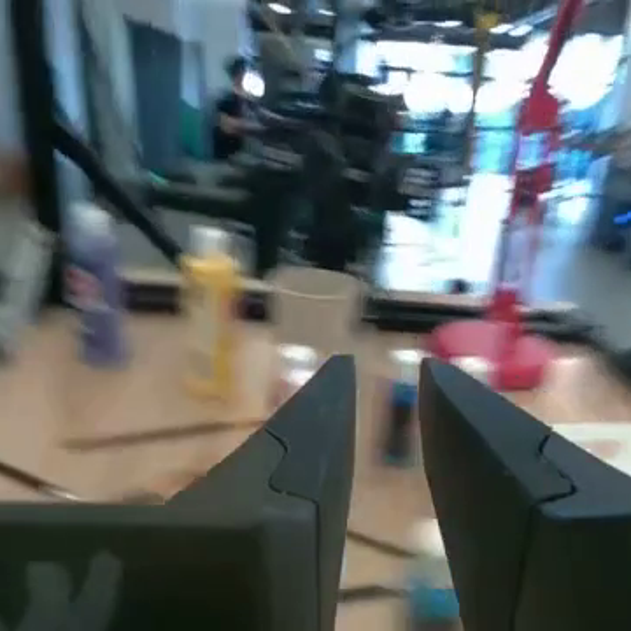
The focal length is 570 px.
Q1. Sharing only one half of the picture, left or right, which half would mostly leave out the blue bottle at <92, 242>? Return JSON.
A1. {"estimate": "right"}

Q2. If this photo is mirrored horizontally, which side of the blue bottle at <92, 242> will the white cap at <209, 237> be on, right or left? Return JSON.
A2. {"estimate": "left"}

